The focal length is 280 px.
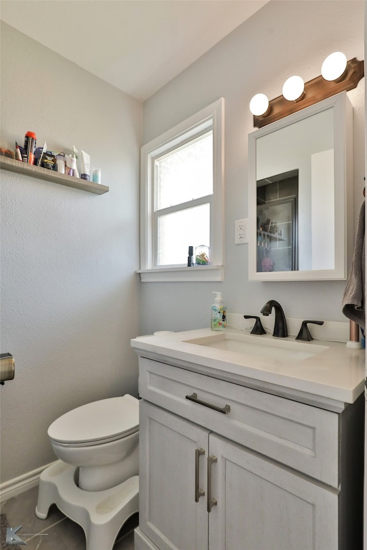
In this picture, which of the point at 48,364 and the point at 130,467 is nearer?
the point at 130,467

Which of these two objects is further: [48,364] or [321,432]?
[48,364]

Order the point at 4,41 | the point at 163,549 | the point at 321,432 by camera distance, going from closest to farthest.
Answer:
the point at 321,432, the point at 163,549, the point at 4,41

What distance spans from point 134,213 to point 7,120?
919 mm

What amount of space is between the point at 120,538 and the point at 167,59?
2565mm

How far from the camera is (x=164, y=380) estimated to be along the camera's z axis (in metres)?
1.02

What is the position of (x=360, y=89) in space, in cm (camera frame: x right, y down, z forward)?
(66, -69, 104)

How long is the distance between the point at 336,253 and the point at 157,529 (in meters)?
1.23

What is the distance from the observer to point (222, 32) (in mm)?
1544

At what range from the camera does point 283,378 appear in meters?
0.67

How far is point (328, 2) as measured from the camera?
1.14 meters

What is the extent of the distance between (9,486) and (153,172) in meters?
2.10

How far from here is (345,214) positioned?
1.03 meters

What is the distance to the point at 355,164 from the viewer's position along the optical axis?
1.06m

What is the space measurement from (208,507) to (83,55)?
92.0 inches

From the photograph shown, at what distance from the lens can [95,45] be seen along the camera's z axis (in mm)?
1646

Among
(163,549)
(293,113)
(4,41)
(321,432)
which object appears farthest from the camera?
(4,41)

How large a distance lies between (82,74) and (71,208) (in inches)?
35.0

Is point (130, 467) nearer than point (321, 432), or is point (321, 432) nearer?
point (321, 432)

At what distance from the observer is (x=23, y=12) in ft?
4.76

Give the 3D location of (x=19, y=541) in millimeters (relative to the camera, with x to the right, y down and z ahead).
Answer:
(-700, 1141, 1197)

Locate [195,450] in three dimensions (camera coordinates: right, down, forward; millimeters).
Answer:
(38, 569, 906)

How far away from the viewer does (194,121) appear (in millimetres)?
1713
